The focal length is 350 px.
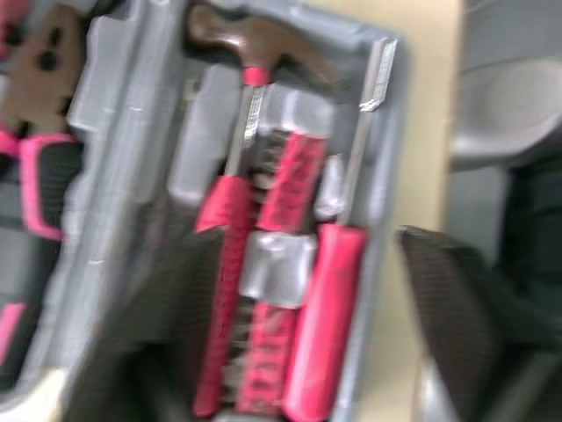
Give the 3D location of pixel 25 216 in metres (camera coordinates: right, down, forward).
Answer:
(-0.105, 0.003, 0.141)

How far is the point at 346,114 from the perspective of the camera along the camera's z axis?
176 millimetres

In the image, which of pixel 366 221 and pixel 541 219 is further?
pixel 541 219

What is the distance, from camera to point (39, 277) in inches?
5.42

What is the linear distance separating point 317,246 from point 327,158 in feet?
0.138

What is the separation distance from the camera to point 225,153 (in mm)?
158

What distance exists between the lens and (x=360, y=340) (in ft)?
0.510

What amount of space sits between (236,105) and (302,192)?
0.050m

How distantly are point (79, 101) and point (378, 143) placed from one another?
0.137 m

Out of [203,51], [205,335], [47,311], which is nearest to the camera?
[205,335]

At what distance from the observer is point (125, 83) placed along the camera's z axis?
0.151 metres

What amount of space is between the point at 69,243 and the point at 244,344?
0.084 metres

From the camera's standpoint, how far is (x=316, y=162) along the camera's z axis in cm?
16.1

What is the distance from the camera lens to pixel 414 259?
0.301ft

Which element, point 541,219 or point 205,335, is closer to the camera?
point 205,335

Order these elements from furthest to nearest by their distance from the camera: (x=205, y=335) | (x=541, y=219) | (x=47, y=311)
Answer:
(x=541, y=219)
(x=47, y=311)
(x=205, y=335)

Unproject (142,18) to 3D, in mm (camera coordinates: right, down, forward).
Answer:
(-63, -86, 156)

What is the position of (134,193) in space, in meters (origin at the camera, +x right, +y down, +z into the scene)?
(-0.061, -0.006, 0.144)

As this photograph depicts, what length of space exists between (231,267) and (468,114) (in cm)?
27.0

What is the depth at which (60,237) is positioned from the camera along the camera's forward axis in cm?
14.0

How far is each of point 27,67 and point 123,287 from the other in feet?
0.335

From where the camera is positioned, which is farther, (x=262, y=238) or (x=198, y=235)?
(x=262, y=238)

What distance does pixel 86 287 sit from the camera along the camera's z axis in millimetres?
136
